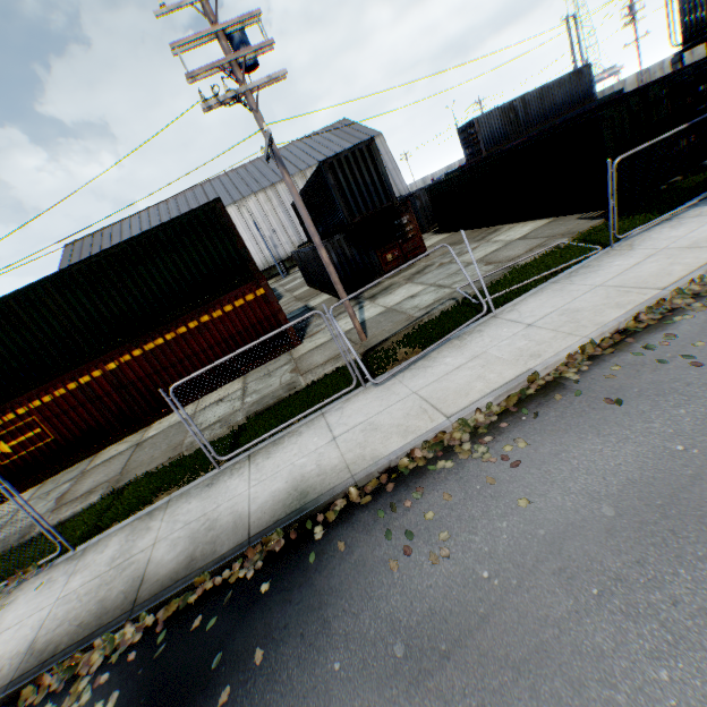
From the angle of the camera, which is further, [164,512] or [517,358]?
[164,512]

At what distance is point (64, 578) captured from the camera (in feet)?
22.9

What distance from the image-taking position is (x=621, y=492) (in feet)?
13.0

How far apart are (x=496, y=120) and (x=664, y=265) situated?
2923 cm

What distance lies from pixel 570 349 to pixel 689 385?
1752mm

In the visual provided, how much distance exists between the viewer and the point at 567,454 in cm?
471

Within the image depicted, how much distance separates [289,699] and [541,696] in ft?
7.78

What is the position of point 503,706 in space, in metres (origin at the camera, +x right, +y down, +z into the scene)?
(1.20, 2.82, 2.87)

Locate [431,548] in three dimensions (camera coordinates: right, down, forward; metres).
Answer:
(0.94, 2.37, 4.37)

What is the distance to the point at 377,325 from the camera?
12.4 m

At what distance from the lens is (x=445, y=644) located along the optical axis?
3.43 m

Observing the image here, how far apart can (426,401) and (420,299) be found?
6696 millimetres

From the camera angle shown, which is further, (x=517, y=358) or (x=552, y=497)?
(x=517, y=358)

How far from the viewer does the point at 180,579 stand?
5.52 m

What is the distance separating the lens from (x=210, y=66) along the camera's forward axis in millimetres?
8819

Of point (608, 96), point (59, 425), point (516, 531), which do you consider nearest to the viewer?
point (516, 531)

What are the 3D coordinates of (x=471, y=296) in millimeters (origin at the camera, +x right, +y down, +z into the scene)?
(3708, -1786, 11323)

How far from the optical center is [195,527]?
6.57m

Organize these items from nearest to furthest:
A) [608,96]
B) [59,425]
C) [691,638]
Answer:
[691,638]
[59,425]
[608,96]

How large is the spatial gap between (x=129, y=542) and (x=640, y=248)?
1302cm

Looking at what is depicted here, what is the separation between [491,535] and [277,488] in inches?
149

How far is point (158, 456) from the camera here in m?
10.6
